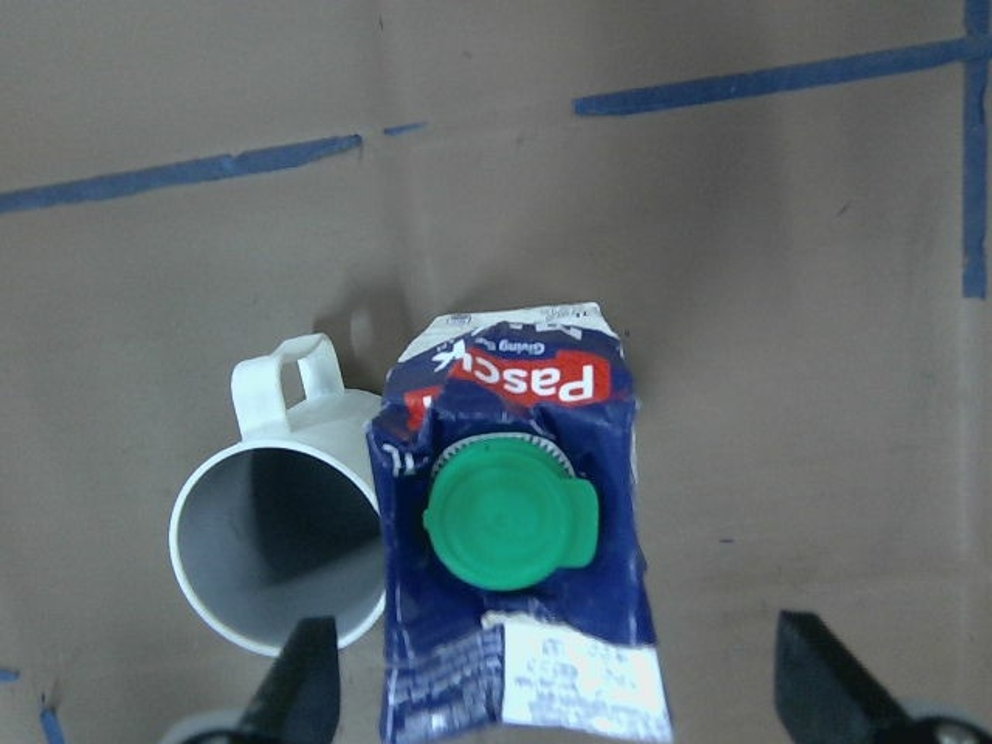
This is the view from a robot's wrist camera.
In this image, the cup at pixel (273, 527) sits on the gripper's left.
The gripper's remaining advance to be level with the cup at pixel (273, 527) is 15.9 cm.
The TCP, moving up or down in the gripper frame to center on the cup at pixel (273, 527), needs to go 2.9 cm down.
